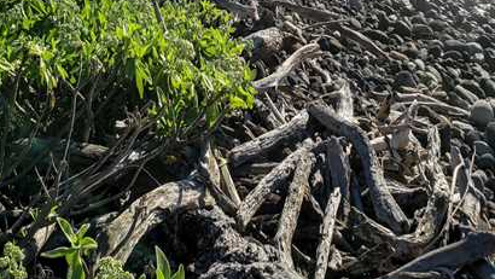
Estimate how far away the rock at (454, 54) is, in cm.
959.4
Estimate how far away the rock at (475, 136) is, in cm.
677.9
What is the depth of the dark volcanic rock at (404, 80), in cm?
772.3
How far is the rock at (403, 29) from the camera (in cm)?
1013.3
